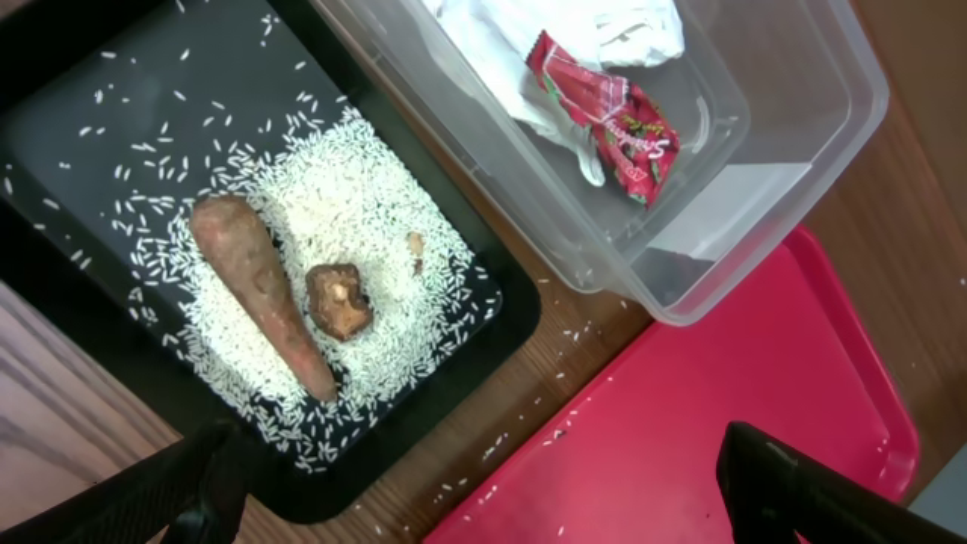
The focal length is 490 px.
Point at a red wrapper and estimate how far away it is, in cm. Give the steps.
Location: (606, 112)
Endpoints: (588, 126), (637, 86)
Span in pixels = sqrt((637 - 588)**2 + (126 - 86)**2) = 63 px
Real span ~ 3.7 cm
Distance = focal length * real span / span in pixels = 490 * 3.7 / 63 = 28.8 cm
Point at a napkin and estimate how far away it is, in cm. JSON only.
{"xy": [606, 30], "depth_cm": 29.5}
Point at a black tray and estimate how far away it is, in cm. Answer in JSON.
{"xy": [61, 91], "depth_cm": 24.1}
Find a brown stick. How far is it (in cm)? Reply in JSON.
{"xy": [259, 287], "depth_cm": 25.2}
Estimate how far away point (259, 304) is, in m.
0.26
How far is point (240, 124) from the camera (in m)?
0.27
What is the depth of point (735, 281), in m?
0.24
